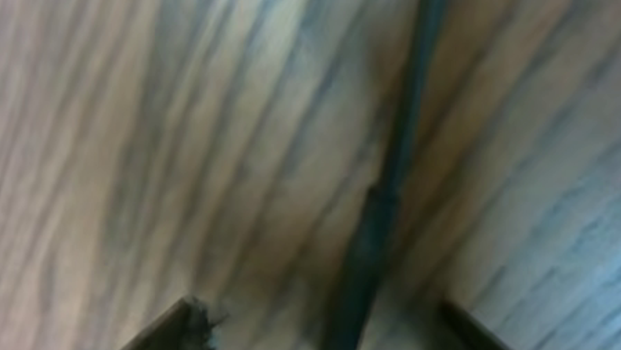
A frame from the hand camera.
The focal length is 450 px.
Given 26 centimetres, is the spot at pixel (x=80, y=302) nearer the camera than that? Answer yes or no.
Answer: yes
Given the spot at pixel (x=598, y=17) and the spot at pixel (x=347, y=233), return the one farther from the camera.
Answer: the spot at pixel (x=347, y=233)
does the spot at pixel (x=559, y=235) sit closer to the lens than the spot at pixel (x=307, y=321) does
Answer yes or no.
Answer: yes
How far does the camera sit from the spot at pixel (x=360, y=204)? Don't use digits.
Answer: nine centimetres
Can you tell how far the spot at pixel (x=176, y=332) is from the camera? Don't use digits.
Answer: eight centimetres
Next, the distance between the spot at pixel (x=360, y=204) and the spot at pixel (x=307, y=321). Don't use digits.
Answer: three centimetres
